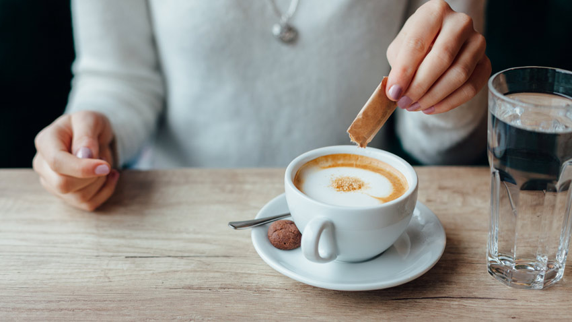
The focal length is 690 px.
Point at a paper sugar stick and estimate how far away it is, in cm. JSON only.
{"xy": [371, 116], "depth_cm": 55.9}
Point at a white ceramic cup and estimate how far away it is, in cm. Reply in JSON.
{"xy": [348, 221], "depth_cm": 51.1}
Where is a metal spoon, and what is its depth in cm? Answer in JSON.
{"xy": [256, 221], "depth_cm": 58.6}
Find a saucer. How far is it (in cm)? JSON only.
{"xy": [361, 273], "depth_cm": 53.3}
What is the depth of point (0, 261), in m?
0.589
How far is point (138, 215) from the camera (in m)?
0.656
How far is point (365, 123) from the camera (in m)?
0.558
